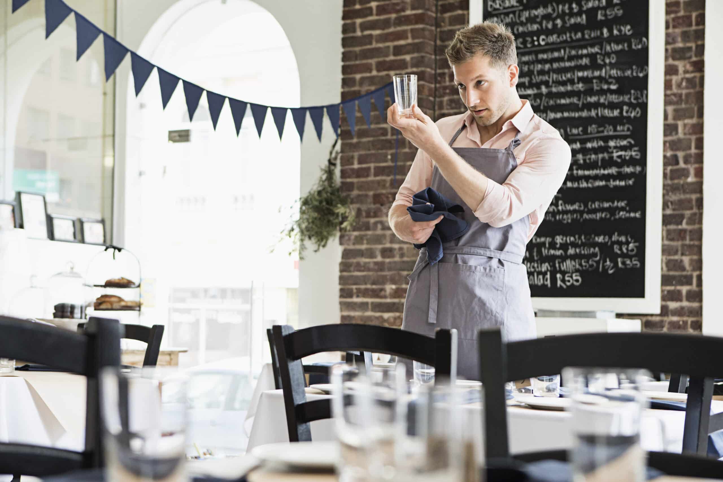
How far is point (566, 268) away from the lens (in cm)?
387

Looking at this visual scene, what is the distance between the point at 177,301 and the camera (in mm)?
8125

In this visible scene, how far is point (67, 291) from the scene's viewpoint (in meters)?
4.95

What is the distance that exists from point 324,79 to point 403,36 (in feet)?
1.82

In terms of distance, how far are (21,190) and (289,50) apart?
3.29 metres

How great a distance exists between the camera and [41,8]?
5.12m

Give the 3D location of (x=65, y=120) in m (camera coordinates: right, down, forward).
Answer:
(-2.00, -0.82, 5.25)

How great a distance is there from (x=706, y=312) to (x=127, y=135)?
3782mm

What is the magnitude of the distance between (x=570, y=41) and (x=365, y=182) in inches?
50.6

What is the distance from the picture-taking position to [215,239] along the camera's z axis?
8.08 meters

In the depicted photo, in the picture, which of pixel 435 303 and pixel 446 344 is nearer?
pixel 446 344

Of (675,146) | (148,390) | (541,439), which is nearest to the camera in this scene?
(148,390)

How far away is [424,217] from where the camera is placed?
198 centimetres

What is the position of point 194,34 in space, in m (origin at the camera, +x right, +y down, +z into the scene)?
(-1.16, -1.44, 5.40)

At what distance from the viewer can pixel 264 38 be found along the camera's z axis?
7645 mm

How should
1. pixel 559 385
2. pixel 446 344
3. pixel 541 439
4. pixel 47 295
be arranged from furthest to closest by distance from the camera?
1. pixel 47 295
2. pixel 559 385
3. pixel 541 439
4. pixel 446 344

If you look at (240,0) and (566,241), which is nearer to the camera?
(566,241)

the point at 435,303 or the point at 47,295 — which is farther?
the point at 47,295

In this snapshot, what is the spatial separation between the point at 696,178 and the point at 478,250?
207 centimetres

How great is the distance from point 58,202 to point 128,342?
1.05 metres

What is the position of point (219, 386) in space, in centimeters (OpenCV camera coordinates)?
(-101, 104, 556)

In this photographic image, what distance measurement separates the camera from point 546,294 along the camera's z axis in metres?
3.91

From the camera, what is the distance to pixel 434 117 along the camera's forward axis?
4.17 metres
